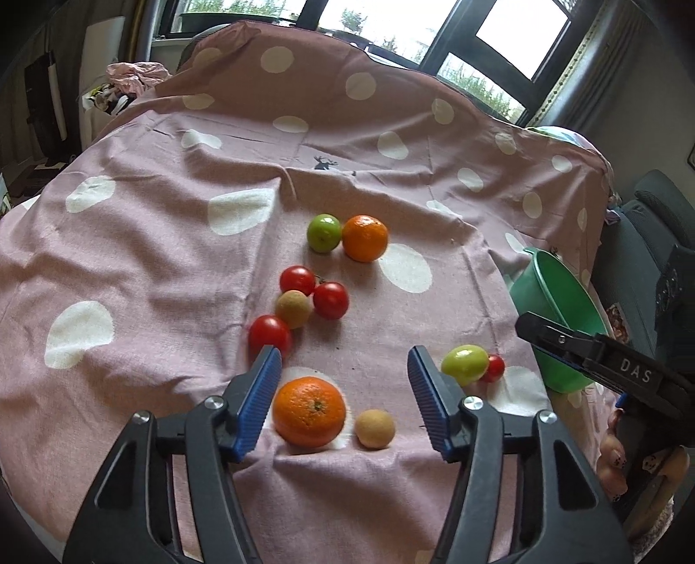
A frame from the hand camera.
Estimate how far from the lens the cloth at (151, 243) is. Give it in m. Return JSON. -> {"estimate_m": 0.177}
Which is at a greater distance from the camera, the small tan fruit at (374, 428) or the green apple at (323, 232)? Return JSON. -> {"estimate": "green apple"}
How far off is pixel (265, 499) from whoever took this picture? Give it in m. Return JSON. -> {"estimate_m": 0.091}
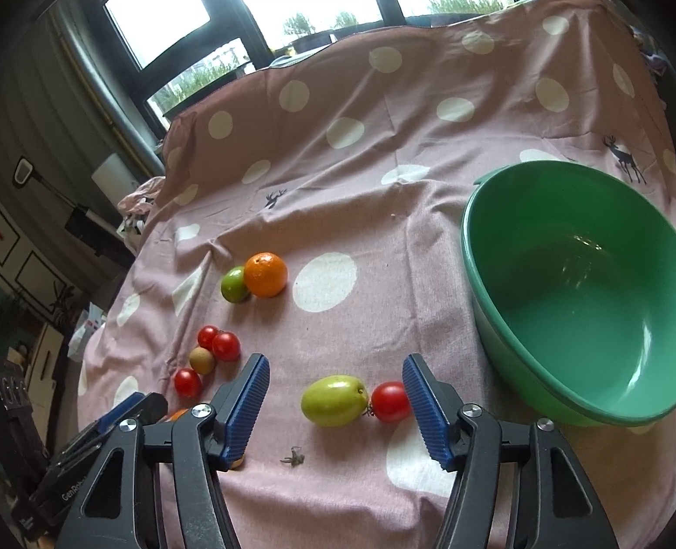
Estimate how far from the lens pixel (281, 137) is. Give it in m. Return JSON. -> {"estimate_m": 0.497}
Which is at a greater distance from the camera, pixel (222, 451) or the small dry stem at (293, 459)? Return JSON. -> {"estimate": "small dry stem at (293, 459)"}
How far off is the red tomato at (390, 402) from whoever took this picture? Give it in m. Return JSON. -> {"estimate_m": 0.151}
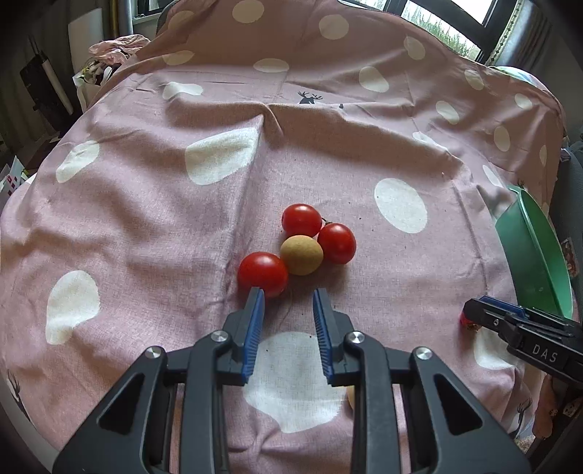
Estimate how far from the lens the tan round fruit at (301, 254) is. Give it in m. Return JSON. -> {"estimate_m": 0.137}
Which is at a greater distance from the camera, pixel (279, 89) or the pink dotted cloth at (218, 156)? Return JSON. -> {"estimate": "pixel (279, 89)"}
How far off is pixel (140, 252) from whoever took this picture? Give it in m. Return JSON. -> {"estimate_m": 0.134}
